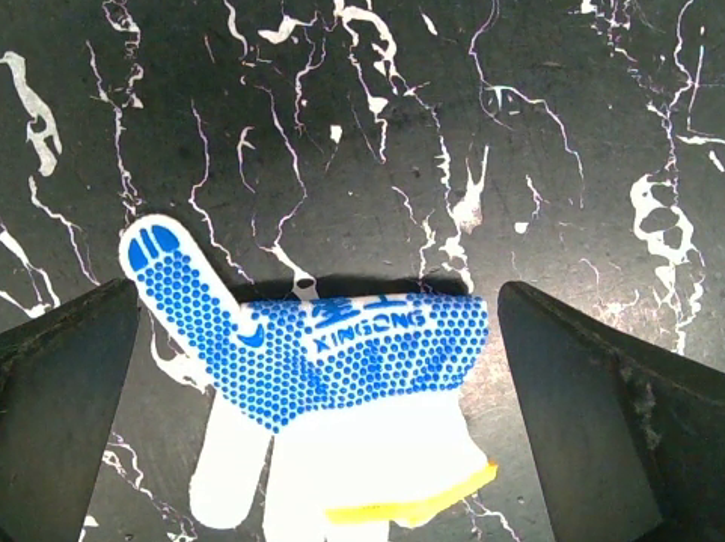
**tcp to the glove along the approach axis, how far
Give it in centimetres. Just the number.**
2.3

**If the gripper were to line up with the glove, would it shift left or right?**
right

